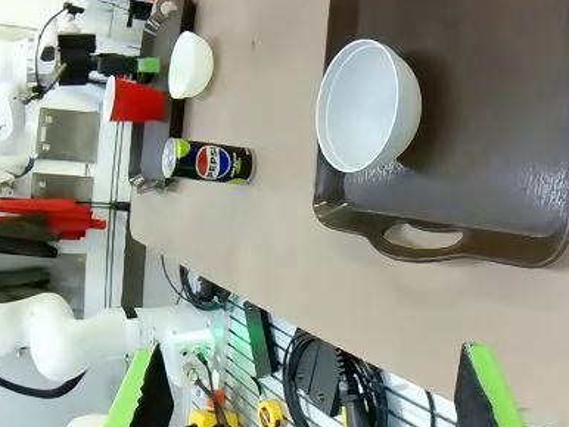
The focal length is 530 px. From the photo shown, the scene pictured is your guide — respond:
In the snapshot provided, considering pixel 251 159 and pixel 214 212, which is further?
pixel 214 212

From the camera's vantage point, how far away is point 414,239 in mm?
445

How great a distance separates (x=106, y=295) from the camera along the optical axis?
15.322ft

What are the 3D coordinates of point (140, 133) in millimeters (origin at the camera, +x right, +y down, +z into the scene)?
(-336, -187, 1209)

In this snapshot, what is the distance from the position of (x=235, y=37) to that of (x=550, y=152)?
577mm

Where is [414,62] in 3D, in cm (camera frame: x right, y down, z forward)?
(11.6, -13.5, 45.4)

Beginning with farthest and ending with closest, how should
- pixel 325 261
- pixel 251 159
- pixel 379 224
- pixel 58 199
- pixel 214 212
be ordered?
pixel 58 199 → pixel 214 212 → pixel 251 159 → pixel 325 261 → pixel 379 224

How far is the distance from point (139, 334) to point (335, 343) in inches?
25.31

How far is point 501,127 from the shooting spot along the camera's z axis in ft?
1.228

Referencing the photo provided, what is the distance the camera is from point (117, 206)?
15.408 feet

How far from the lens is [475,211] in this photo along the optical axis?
396mm

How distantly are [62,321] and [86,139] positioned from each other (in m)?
3.878

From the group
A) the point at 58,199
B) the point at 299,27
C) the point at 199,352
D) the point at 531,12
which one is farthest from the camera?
the point at 58,199

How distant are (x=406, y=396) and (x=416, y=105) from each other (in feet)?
1.332

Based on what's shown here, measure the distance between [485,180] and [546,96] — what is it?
81 mm

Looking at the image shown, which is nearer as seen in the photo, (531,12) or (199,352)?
(531,12)

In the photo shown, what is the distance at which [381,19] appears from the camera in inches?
19.58

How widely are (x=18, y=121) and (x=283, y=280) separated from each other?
0.486m

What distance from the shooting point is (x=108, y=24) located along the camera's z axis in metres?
4.311

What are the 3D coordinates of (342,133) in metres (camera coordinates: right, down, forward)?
(0.053, -0.074, 0.484)

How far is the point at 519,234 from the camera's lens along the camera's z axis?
359mm

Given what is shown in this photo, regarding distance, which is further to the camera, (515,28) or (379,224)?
(379,224)

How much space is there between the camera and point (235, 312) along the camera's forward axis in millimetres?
1068
